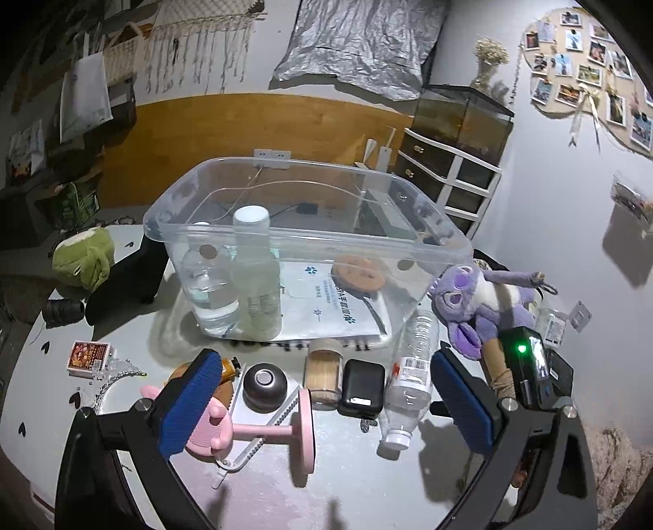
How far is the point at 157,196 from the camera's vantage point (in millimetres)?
1032

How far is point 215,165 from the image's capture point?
376 mm

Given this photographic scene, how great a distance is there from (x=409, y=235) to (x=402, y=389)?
255mm

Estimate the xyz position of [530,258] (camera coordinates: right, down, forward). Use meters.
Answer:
(0.559, -0.057, 0.509)

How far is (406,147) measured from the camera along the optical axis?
29.91 inches

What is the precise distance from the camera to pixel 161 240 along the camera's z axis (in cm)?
20.0

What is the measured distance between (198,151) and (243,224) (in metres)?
1.011

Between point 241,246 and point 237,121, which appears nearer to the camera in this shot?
point 241,246

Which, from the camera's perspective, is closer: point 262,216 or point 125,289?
point 262,216

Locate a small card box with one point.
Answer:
(88, 359)

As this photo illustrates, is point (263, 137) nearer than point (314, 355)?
No

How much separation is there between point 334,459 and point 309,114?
114.6 cm

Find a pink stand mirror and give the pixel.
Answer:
(265, 428)

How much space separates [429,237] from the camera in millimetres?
348

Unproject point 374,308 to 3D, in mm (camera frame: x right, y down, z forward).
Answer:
(66, 39, 328)

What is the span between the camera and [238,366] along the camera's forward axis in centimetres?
30.7

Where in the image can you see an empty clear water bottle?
(410, 367)

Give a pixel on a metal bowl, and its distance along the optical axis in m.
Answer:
(264, 381), 0.272 m

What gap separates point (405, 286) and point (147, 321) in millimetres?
407

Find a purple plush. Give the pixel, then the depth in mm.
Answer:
[482,302], 406 mm

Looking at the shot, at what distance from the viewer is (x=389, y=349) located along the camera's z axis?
15.50 inches

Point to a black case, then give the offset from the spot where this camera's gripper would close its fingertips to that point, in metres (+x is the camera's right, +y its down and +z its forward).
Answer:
(361, 387), offset (0.050, 0.109, 0.178)

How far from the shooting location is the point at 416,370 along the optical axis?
0.932ft
